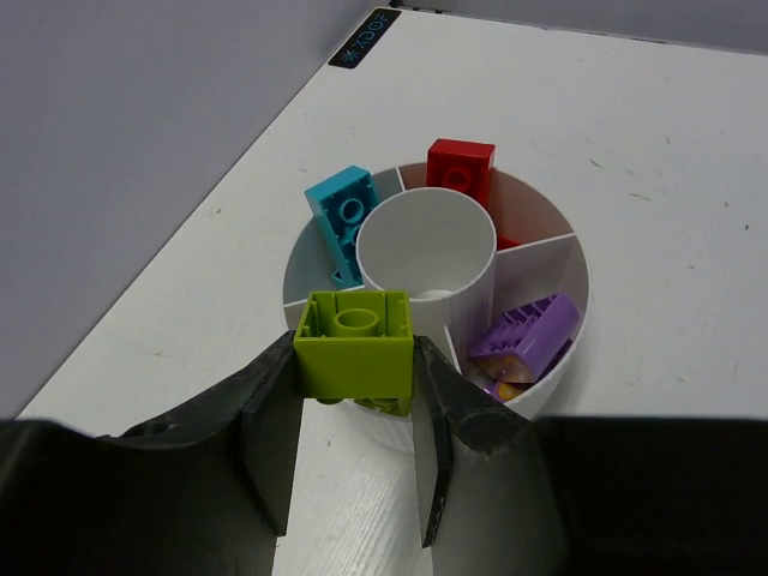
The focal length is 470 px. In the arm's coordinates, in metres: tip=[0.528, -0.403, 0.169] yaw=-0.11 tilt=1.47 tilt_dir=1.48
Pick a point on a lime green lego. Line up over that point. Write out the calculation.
Lime green lego: pixel (353, 342)
Where the gripper would land: (358, 345)
Gap right in the image ≈ 0.004 m
Gap up in the image ≈ -0.010 m
Image right, in the arm's axes = (cos(yaw), sin(yaw)) = (cos(-0.11), sin(-0.11)) = (0.994, -0.110)
Image up, in the arm's axes = (-sin(yaw), cos(yaw)) = (0.110, 0.994)
Move = gap right · image right + gap up · image up = 0.004 · (0.994, -0.110) + (-0.010) · (0.110, 0.994) = (0.003, -0.010) m
New position = tip + move = (0.528, -0.403) + (0.003, -0.010) = (0.531, -0.413) m
Distance to move = √(0.003² + (-0.010)²) = 0.010 m
Lined up already (within 0.02 m)? 0.010 < 0.02, so yes
